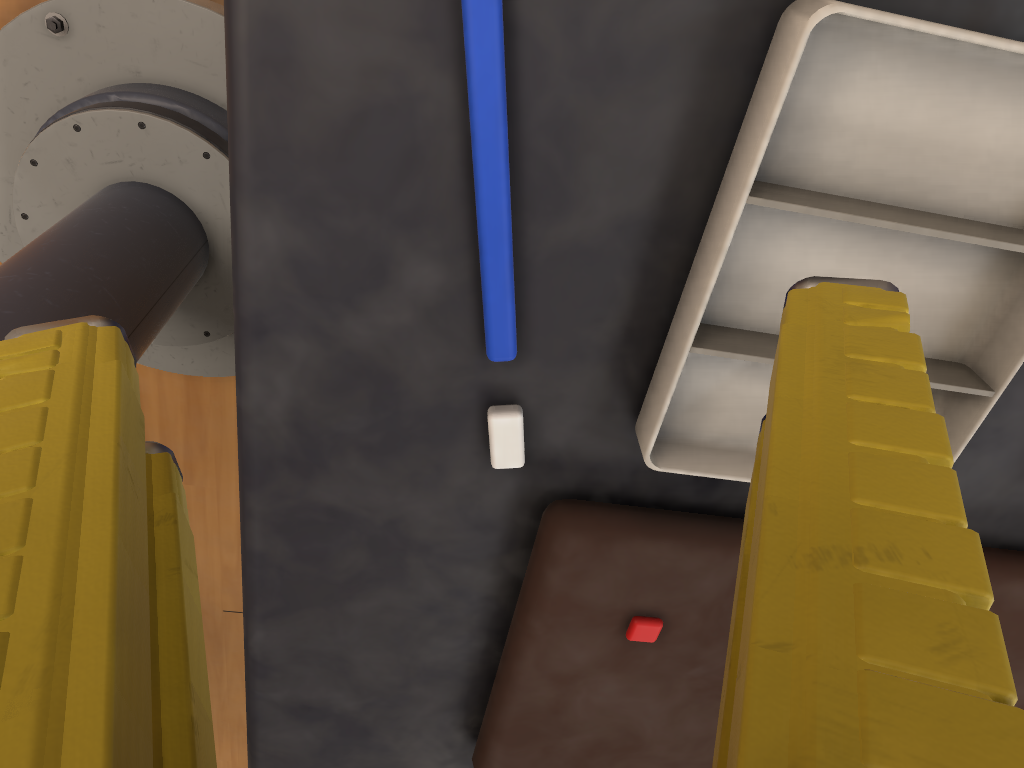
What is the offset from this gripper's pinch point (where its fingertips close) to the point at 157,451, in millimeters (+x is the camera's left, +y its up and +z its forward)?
(63, -13, 1)

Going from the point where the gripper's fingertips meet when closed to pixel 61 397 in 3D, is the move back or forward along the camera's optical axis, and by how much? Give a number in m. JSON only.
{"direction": "back", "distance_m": 0.038}

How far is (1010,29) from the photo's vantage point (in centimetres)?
26.0

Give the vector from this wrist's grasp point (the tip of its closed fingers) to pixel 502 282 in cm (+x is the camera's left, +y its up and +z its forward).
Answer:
(-0.6, 4.4, 15.4)

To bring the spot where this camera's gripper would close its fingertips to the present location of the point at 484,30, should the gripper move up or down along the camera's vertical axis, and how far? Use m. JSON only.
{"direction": "up", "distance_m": 0.123}

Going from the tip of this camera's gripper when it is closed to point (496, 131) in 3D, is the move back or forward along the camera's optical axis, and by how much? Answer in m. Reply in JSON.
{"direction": "forward", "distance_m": 0.119}

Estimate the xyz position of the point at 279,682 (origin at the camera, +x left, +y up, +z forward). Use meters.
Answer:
(0.152, -0.195, 0.465)

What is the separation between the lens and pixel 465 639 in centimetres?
44.7

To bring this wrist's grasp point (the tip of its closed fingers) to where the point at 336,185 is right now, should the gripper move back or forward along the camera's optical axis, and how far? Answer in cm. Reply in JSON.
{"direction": "forward", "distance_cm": 13.7}

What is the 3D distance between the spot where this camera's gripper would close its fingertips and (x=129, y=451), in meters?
0.063

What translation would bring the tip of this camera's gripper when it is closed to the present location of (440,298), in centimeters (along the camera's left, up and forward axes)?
(2.2, 3.8, 16.7)

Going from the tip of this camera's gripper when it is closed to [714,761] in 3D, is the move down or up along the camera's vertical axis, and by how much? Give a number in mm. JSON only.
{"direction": "down", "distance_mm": 51}

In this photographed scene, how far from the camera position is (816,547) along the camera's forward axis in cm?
7.8

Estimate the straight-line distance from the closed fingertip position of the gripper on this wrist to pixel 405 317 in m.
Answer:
0.178

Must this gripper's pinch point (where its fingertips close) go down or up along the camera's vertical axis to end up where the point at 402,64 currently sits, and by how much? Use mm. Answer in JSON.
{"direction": "up", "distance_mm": 117}

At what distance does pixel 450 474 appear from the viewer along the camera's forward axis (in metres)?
0.370

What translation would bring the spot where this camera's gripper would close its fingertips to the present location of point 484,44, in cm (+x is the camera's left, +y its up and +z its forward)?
(0.0, 11.9, 10.2)

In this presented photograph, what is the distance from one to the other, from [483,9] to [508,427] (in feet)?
0.586
